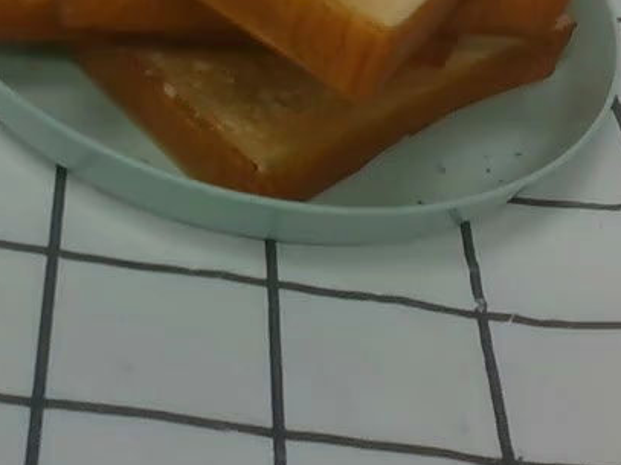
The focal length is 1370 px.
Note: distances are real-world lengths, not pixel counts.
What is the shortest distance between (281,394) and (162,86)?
7.5 centimetres

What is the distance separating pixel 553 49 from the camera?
1.161 ft

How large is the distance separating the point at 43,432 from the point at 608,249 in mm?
148

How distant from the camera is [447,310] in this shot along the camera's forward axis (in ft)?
0.986

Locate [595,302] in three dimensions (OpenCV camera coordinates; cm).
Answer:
(6.3, 1.6, 31.6)

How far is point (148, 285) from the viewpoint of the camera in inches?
11.02

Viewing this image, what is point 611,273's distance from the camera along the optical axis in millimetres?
324

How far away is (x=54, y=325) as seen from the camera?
266 millimetres

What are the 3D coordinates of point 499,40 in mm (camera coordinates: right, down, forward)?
(45, -46, 340)

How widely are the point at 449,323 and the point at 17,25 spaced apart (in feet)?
0.372

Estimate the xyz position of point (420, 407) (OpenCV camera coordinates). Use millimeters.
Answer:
(22, 35, 279)

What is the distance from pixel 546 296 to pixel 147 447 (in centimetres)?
10.5

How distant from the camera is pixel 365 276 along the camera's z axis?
301 mm

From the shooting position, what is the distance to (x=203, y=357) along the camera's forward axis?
271 millimetres

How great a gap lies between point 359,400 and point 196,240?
50mm

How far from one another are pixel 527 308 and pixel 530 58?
2.87 inches

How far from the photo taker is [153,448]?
0.828ft

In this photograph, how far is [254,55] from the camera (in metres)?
0.308
